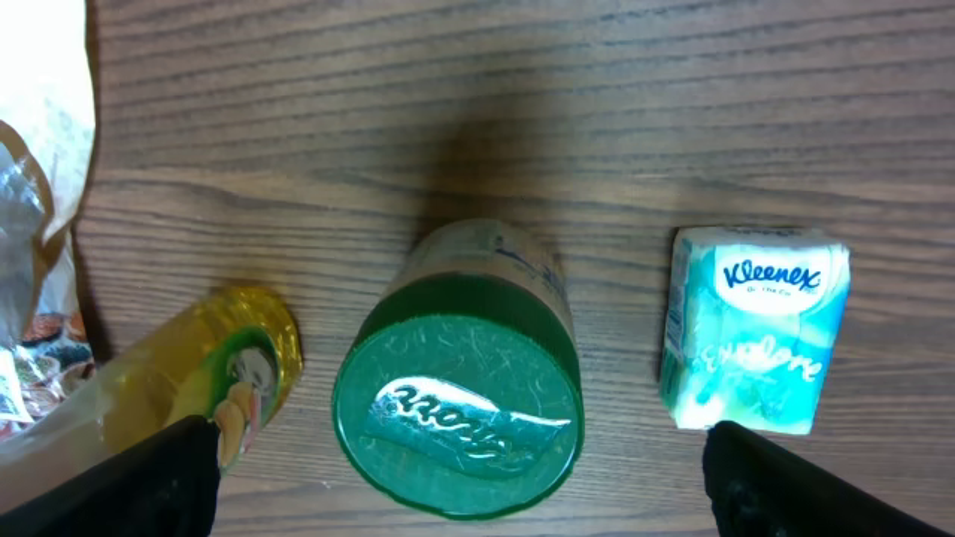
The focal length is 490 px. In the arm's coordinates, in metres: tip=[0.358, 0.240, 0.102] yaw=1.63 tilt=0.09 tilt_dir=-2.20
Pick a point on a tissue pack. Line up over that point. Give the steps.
Tissue pack: pixel (757, 276)
Going straight down, the gripper lands at: (477, 393)
Error right in the picture ≈ 0.089 m
Error up in the picture ≈ 0.005 m
Picture right, in the arm's axes = (cos(yaw), sin(yaw)) = (cos(1.63), sin(1.63)) = (-0.059, 0.998)
Picture up, in the arm's axes = (-sin(yaw), cos(yaw)) = (-0.998, -0.059)
Move = error right × picture right + error up × picture up = 0.089 × (-0.059, 0.998) + 0.005 × (-0.998, -0.059) = (-0.010, 0.089) m
Goal = tip + move = (0.358, 0.240) + (-0.010, 0.089) = (0.348, 0.329) m
Distance to move = √((-0.010)² + 0.089²) = 0.090 m
Already lined up (within 0.02 m)? 0.090 ≥ 0.02, so no
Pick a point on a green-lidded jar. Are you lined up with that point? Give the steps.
Green-lidded jar: pixel (458, 403)
Going straight down, the gripper lands at: (477, 393)
Error right in the picture ≈ -0.004 m
Error up in the picture ≈ -0.004 m
Picture right, in the arm's axes = (cos(yaw), sin(yaw)) = (cos(1.63), sin(1.63)) = (-0.059, 0.998)
Picture up, in the arm's axes = (-sin(yaw), cos(yaw)) = (-0.998, -0.059)
Move = error right × picture right + error up × picture up = -0.004 × (-0.059, 0.998) + (-0.004) × (-0.998, -0.059) = (0.004, -0.004) m
Goal = tip + move = (0.358, 0.240) + (0.004, -0.004) = (0.362, 0.236) m
Distance to move = √(0.004² + (-0.004)²) = 0.006 m
Lined up (within 0.02 m)? 0.006 < 0.02, so yes
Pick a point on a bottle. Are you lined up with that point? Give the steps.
Bottle: pixel (214, 367)
Going straight down, the gripper lands at: (477, 393)
Error right in the picture ≈ -0.094 m
Error up in the picture ≈ -0.027 m (measured in the arm's xy plane; from this camera angle, the point appears above the landing spot)
Picture right, in the arm's axes = (cos(yaw), sin(yaw)) = (cos(1.63), sin(1.63)) = (-0.059, 0.998)
Picture up, in the arm's axes = (-sin(yaw), cos(yaw)) = (-0.998, -0.059)
Move = error right × picture right + error up × picture up = -0.094 × (-0.059, 0.998) + (-0.027) × (-0.998, -0.059) = (0.032, -0.092) m
Goal = tip + move = (0.358, 0.240) + (0.032, -0.092) = (0.390, 0.148) m
Distance to move = √(0.032² + (-0.092)²) = 0.097 m
Lined up (within 0.02 m)? 0.097 ≥ 0.02, so no
